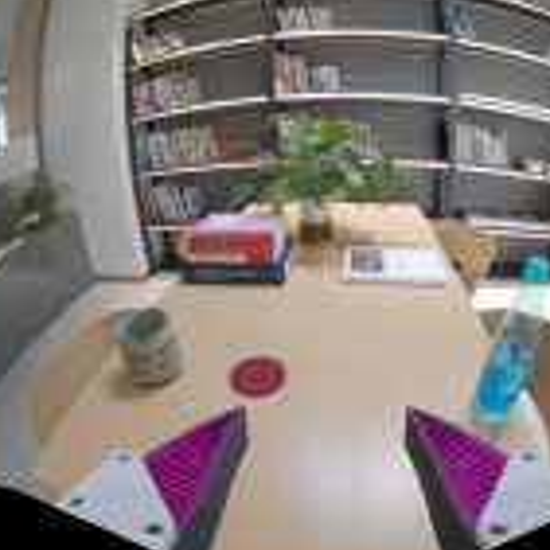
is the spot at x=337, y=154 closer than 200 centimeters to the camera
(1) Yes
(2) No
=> (1) Yes
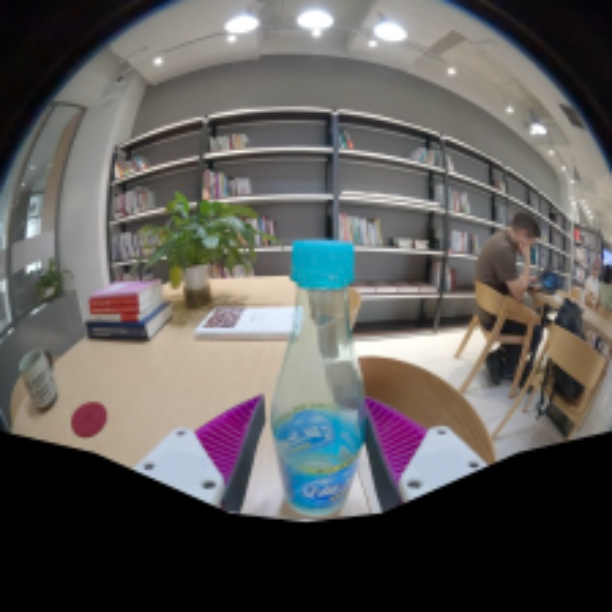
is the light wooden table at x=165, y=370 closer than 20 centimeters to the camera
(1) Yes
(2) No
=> (2) No
